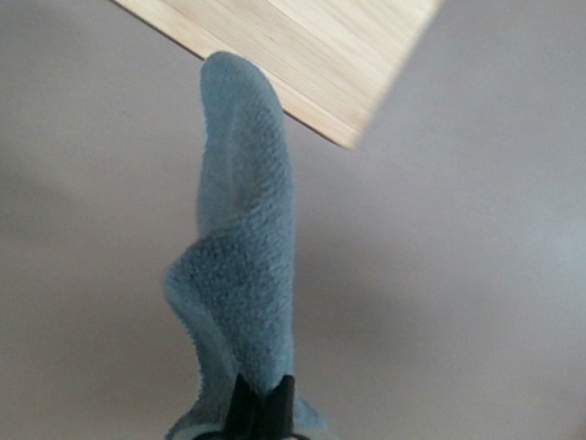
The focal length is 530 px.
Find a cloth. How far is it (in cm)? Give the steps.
Position in the image: (228, 288)
Edges: (184, 253), (294, 256)
Size in the image = √((294 − 184)² + (256 − 253)²) = 110 px
Physical size ≈ 3.0 cm
Depth = focal length × physical size ÷ size in the image = 530 × 3.0 ÷ 110 = 14.5 cm
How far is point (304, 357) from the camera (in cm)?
57.9
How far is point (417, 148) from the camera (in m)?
0.54
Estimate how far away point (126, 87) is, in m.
0.41
